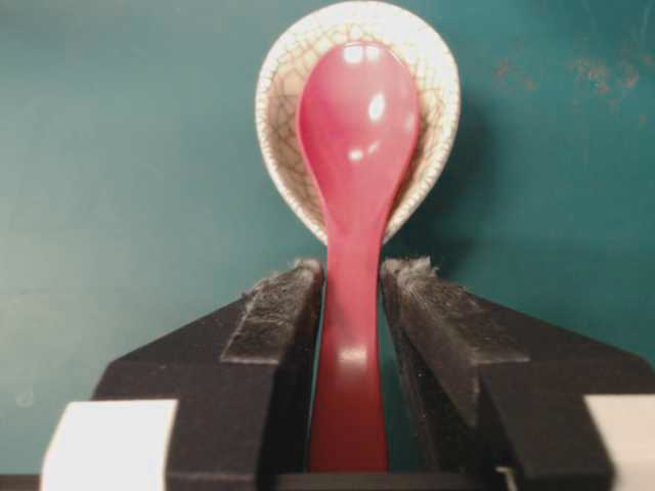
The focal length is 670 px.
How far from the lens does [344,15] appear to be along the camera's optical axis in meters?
0.218

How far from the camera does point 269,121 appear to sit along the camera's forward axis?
0.673 feet

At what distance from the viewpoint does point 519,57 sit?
240 mm

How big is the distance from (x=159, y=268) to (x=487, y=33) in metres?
0.146

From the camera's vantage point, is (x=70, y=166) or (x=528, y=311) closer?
(x=528, y=311)

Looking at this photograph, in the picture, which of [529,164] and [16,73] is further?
[16,73]

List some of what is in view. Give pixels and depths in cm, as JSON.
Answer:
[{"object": "crackle-patterned off-white dish", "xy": [281, 123], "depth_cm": 21.0}, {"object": "glossy pink-red soup spoon", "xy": [353, 205], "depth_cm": 18.9}]

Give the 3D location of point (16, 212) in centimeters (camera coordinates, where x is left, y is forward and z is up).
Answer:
(10.4, 22.6, 1.5)

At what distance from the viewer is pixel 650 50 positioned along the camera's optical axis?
23.7cm

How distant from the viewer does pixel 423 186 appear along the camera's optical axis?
0.633ft

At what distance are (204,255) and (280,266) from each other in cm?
2.5

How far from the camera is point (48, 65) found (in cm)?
25.5

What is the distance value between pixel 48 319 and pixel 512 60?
18.1cm

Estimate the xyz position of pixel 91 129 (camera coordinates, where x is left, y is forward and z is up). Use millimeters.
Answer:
(84, 240, 45)

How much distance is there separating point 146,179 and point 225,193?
29 millimetres

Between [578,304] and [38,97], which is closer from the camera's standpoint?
[578,304]

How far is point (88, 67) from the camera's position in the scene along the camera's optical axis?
0.253 m

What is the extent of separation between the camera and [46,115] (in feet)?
0.800
